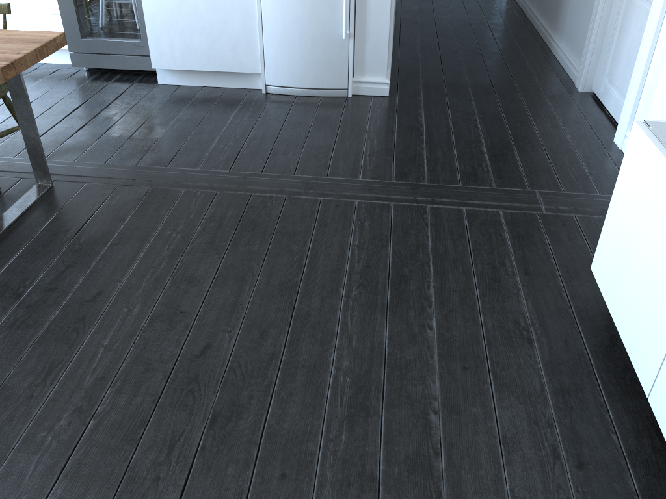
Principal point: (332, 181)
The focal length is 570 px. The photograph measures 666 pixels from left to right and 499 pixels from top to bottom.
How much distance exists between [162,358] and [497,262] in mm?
1365

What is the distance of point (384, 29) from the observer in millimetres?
3771

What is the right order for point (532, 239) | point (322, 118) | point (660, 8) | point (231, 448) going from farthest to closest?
point (322, 118), point (660, 8), point (532, 239), point (231, 448)

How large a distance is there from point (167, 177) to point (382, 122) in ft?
4.51

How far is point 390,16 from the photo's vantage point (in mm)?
3897

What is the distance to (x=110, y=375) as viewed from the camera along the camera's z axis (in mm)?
1862

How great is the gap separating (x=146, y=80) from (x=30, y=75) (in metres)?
0.89

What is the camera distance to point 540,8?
5473 mm

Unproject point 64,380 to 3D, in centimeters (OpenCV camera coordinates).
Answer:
(-87, 64, 185)

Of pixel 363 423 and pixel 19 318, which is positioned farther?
pixel 19 318

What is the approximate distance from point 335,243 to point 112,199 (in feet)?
3.76

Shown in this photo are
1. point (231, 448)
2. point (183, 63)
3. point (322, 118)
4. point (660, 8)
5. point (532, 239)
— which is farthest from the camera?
point (183, 63)

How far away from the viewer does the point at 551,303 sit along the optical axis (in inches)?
85.8

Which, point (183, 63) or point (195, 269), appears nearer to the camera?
point (195, 269)

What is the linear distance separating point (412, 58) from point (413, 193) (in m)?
2.17

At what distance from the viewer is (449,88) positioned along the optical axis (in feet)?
13.5

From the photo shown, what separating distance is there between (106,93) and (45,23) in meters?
0.86

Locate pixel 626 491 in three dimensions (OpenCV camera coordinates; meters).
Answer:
(0.79, 0.83, 1.54)

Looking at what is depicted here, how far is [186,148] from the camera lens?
3273 millimetres

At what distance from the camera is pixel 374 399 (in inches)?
70.5

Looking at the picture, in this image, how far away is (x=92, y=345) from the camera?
1974mm

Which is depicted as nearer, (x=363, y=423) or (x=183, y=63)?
(x=363, y=423)

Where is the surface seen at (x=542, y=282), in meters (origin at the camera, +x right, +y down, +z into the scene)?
(0.83, 0.41, 2.28)
